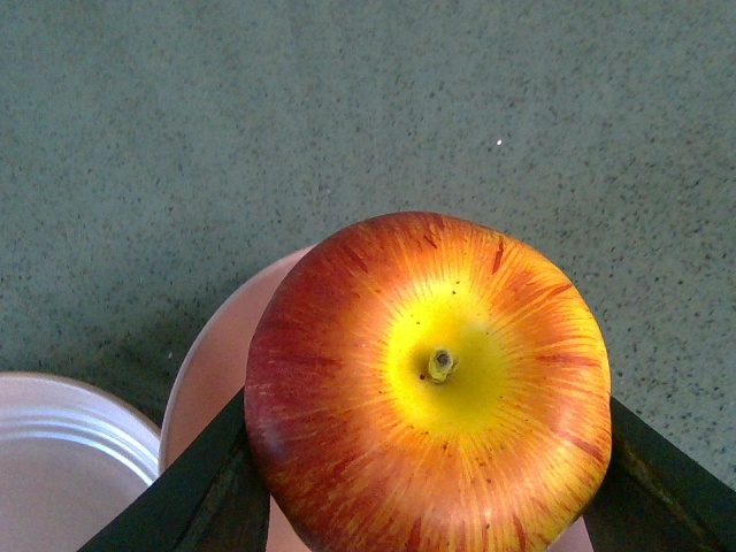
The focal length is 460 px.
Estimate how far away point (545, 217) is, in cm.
23.5
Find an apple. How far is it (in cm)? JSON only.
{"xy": [428, 385], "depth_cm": 7.5}
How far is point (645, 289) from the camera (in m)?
0.22
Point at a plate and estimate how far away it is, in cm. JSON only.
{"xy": [58, 461], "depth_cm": 18.0}
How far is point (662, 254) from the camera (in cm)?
22.5
